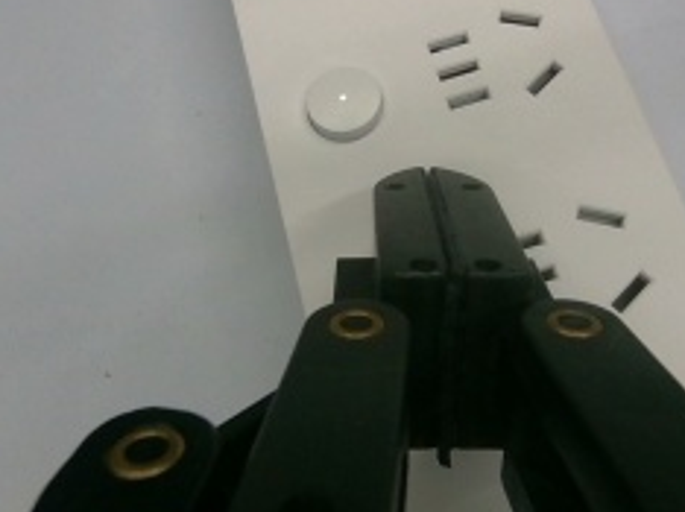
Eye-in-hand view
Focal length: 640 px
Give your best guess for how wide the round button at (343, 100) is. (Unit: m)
0.015
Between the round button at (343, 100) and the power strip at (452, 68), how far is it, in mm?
24
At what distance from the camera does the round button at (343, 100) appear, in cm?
12.8
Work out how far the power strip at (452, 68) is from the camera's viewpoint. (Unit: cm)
13.1
